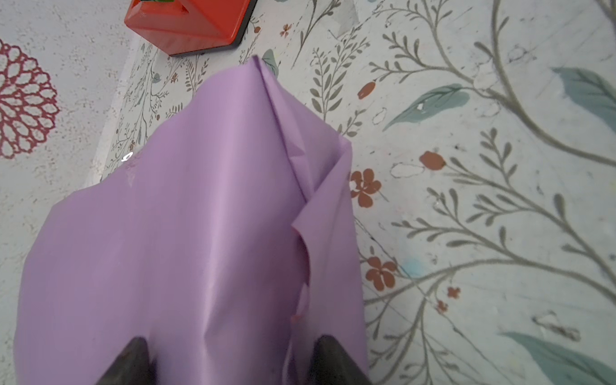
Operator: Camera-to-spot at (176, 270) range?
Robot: 3.3 inches
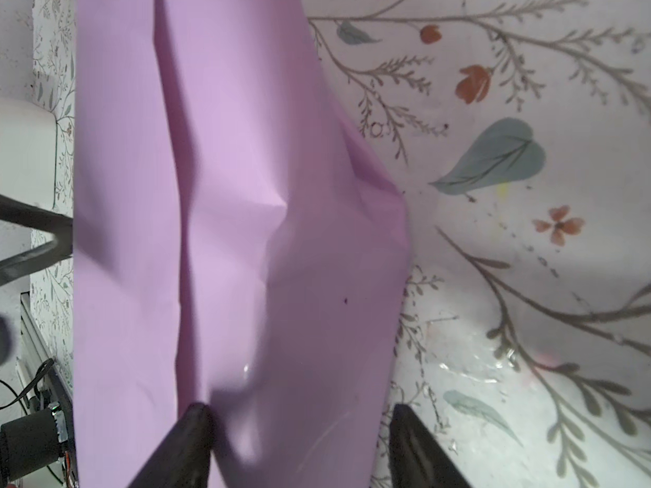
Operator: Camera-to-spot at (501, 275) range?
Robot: 4.7 inches
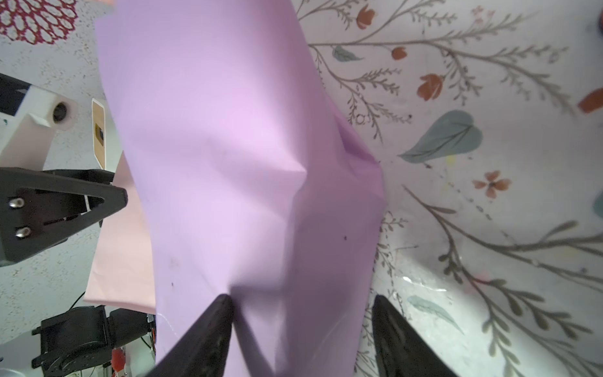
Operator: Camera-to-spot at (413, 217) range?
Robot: 4.5 inches
